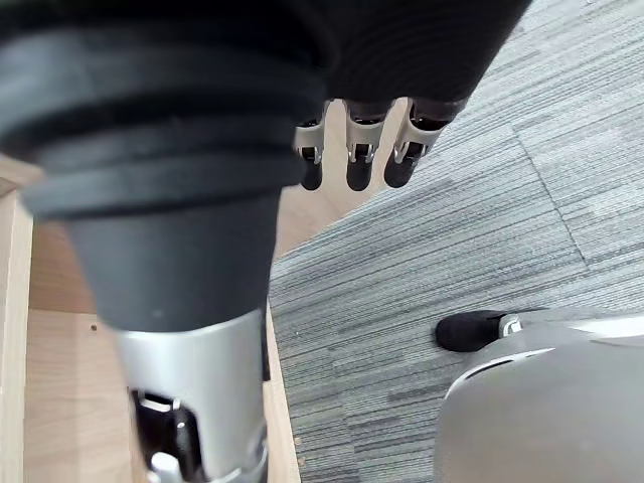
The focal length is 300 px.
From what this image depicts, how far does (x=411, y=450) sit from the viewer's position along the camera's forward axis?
0.52 m

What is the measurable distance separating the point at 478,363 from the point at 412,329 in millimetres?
397

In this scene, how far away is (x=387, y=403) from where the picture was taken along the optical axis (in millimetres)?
556

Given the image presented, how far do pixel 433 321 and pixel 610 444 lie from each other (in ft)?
1.50

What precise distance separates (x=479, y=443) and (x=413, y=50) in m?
0.18

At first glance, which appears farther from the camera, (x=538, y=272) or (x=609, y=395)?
(x=538, y=272)

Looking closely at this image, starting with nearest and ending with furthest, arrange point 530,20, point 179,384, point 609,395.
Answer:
point 179,384
point 609,395
point 530,20

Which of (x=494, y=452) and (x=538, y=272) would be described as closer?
(x=494, y=452)

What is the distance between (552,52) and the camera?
1.966 ft

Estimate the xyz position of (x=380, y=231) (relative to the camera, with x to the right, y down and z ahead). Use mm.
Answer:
(146, -47, 645)

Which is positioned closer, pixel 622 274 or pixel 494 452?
pixel 494 452

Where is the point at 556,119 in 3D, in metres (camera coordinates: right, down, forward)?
(0.465, -0.256, 0.567)

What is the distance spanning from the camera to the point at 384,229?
64.4 cm

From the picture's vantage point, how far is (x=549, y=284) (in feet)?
1.66

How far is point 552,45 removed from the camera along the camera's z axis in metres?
0.60

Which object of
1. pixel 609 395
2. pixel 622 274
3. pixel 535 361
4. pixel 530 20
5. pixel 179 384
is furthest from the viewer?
pixel 530 20

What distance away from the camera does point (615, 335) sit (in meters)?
0.18

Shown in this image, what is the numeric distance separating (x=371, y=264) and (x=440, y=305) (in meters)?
0.15

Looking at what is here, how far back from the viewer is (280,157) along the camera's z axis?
0.193 ft

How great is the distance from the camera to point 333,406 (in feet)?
1.94

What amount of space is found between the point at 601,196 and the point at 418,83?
2.104 ft

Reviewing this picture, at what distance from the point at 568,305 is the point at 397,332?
27.7 centimetres

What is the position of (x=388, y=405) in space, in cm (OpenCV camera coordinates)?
(14.1, 27.6, 55.4)
